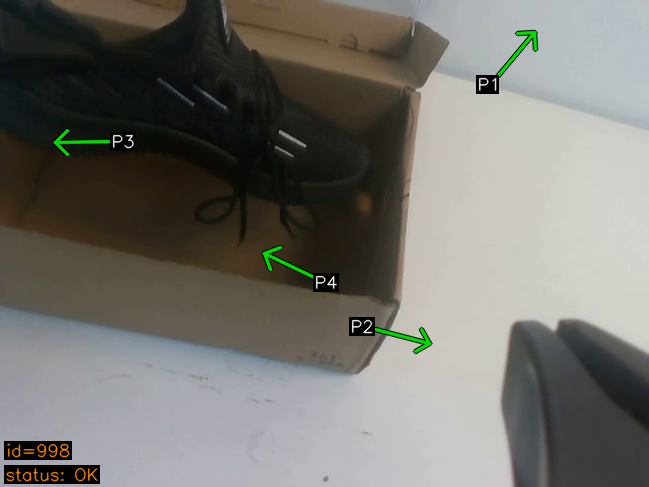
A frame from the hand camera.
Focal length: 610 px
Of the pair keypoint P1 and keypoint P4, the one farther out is keypoint P1.
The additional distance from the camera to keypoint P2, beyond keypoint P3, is 15 cm.
